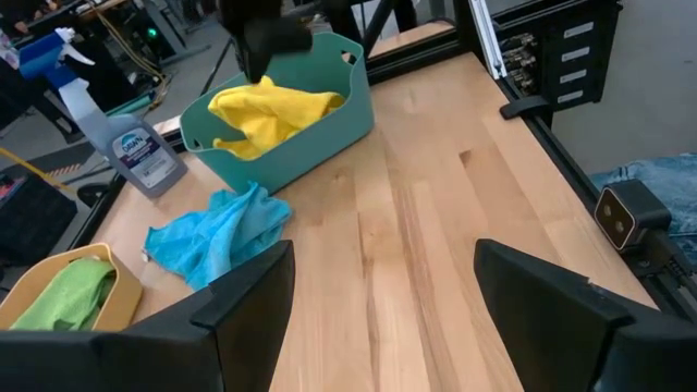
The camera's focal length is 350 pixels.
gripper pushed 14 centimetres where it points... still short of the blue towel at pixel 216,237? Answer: yes
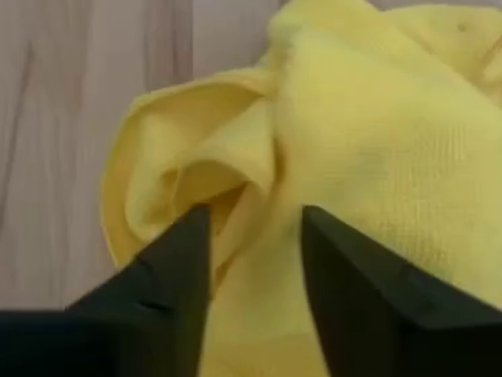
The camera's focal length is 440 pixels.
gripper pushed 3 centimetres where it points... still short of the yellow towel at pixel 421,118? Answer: no
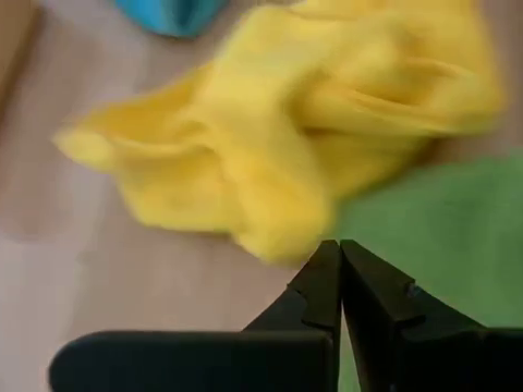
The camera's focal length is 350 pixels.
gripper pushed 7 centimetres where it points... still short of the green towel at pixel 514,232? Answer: no
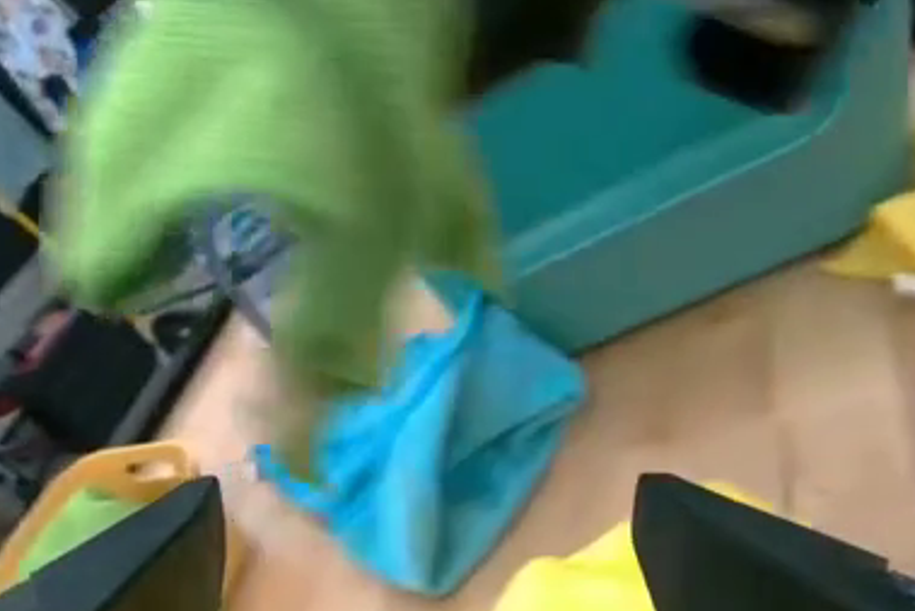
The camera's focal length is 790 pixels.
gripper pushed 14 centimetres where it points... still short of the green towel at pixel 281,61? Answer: no
